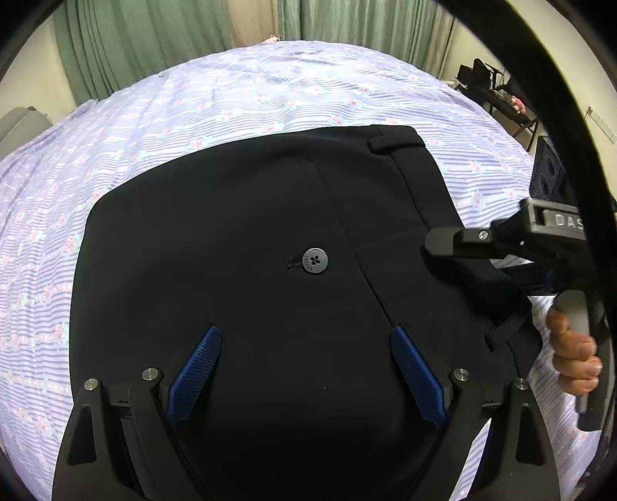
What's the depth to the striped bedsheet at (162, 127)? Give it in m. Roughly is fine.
0.25
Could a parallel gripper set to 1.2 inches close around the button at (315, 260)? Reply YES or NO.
YES
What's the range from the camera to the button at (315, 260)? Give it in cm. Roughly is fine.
14
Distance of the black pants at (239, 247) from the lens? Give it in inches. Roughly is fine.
6
